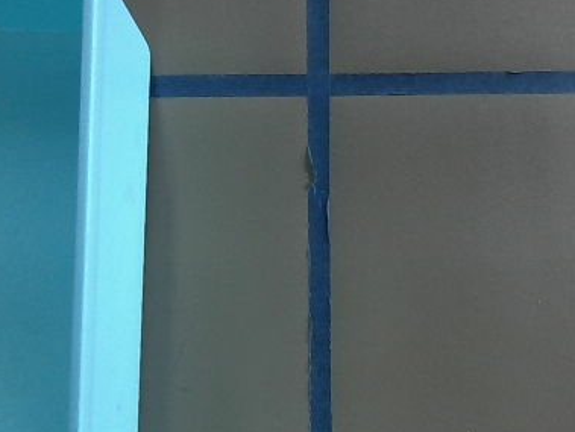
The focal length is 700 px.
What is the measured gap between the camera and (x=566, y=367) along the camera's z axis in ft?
1.039

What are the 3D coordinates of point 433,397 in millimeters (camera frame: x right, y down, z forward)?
(68, 85, 320)

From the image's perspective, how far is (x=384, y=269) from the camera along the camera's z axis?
32.3 centimetres

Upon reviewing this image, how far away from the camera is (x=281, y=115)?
327mm

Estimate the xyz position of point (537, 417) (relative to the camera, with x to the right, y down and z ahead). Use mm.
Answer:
(116, 94, 317)

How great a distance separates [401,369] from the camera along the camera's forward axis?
32.1 centimetres

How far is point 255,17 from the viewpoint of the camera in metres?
0.329

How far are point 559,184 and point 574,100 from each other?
0.039 meters

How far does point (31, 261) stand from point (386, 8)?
20.1 centimetres

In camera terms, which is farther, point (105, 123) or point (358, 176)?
point (358, 176)

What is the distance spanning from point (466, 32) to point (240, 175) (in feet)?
0.405

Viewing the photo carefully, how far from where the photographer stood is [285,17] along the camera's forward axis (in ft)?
1.076

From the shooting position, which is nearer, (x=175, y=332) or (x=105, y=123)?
(x=105, y=123)

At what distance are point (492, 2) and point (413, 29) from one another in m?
0.039

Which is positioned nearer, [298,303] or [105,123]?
[105,123]

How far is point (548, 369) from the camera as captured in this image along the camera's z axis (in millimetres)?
317

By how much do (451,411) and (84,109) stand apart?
0.686 ft

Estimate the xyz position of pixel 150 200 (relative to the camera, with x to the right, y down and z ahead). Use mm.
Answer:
(-63, -7, 329)

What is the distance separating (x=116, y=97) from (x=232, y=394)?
0.479ft

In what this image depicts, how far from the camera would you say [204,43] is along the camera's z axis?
330 millimetres

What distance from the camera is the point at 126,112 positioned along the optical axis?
0.282 metres
